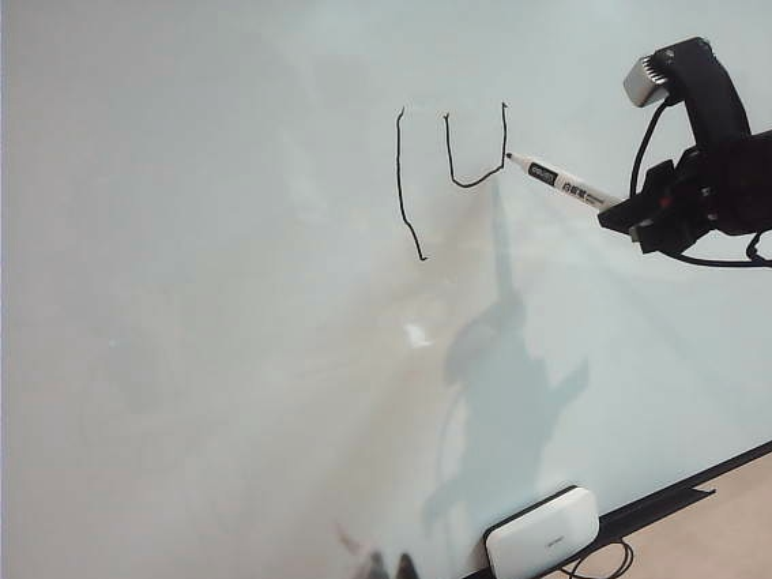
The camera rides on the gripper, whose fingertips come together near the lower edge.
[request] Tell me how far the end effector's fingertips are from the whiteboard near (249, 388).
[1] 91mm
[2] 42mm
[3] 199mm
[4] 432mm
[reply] [4] 432mm
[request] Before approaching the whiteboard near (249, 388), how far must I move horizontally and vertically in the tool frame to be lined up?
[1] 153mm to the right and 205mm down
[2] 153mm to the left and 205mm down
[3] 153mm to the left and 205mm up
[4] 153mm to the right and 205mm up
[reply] [2] 153mm to the left and 205mm down
